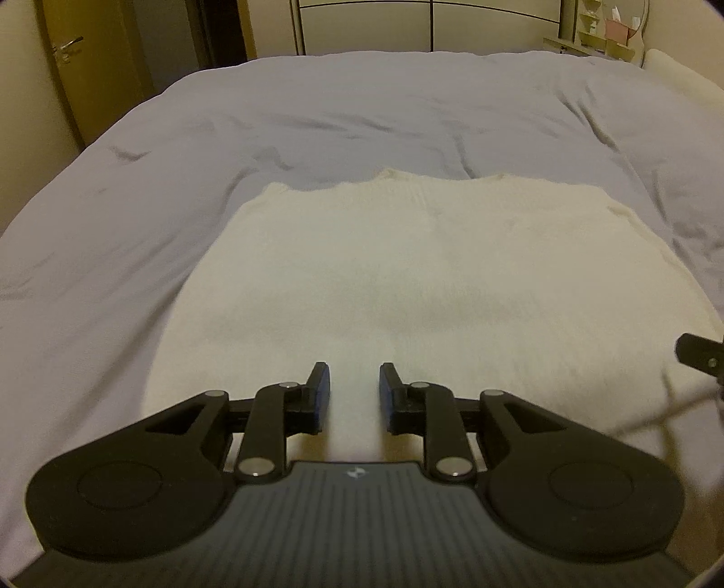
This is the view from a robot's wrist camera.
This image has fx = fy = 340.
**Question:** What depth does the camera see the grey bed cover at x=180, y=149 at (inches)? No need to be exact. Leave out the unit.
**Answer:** 17

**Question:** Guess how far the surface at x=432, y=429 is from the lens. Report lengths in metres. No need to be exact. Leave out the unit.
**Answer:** 0.08

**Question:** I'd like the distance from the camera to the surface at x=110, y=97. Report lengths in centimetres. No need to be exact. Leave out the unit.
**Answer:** 128

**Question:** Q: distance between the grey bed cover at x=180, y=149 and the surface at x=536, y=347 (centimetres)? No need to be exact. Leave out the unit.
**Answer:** 53

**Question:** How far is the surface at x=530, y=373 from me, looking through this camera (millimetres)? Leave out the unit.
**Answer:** 162

